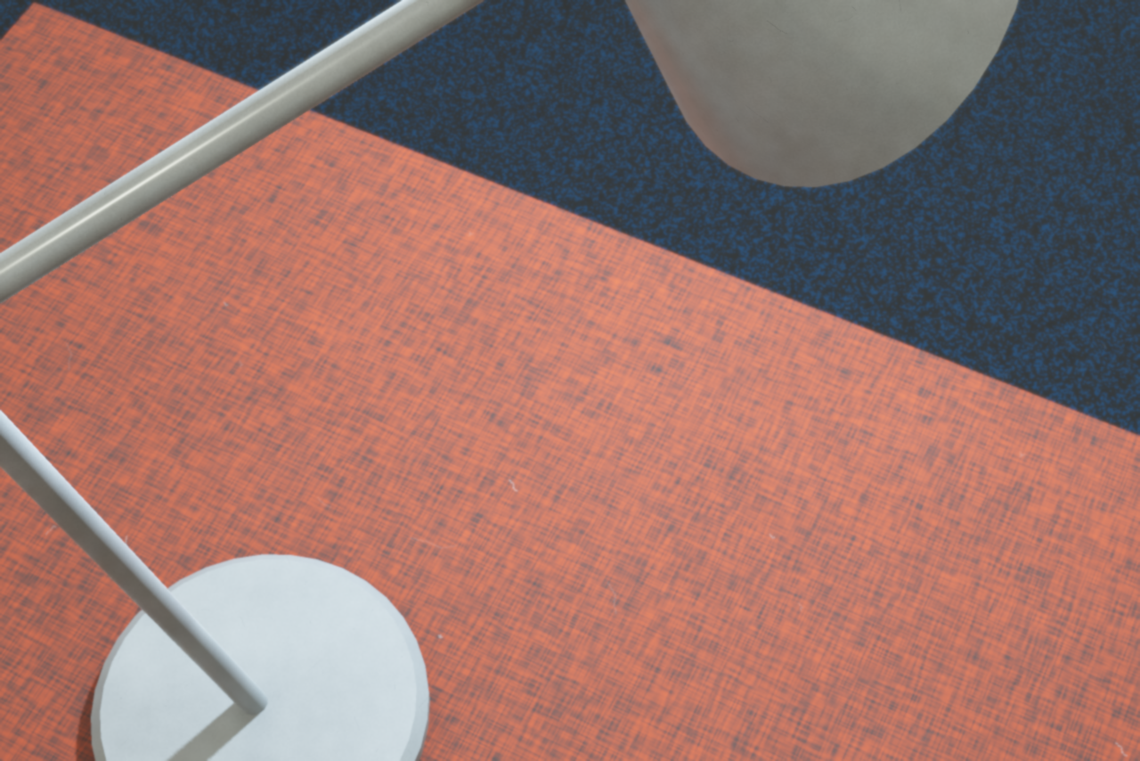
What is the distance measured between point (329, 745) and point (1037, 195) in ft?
4.301

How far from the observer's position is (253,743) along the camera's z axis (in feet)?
2.654

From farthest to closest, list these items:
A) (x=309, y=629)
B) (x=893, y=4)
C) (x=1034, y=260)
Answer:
1. (x=1034, y=260)
2. (x=309, y=629)
3. (x=893, y=4)

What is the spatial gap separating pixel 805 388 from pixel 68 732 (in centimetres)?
38.2

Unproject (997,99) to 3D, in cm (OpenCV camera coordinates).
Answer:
(45.3, -29.8, 200.1)

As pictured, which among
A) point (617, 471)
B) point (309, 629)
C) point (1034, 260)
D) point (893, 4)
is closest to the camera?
point (893, 4)

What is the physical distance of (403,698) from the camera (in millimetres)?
820

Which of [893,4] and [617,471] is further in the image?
[617,471]

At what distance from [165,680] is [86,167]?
0.312m

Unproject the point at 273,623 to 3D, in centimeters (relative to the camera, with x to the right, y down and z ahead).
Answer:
(-13.2, 10.8, 83.9)

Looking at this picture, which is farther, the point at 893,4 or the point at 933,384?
the point at 933,384

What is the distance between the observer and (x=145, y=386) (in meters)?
0.927

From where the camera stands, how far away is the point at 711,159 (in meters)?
1.956

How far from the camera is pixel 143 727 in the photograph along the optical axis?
2.667 ft

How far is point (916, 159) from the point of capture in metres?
1.956

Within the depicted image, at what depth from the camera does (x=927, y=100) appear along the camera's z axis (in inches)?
21.38

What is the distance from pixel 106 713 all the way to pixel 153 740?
0.083 ft

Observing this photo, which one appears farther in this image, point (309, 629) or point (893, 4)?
point (309, 629)

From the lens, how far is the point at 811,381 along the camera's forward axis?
36.58 inches

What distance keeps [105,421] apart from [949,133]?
1.260 meters

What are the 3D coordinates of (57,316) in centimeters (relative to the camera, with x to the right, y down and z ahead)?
(-25.8, -3.2, 95.0)

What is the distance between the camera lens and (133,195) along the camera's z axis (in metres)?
0.525

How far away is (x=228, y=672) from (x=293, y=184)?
31.3 cm
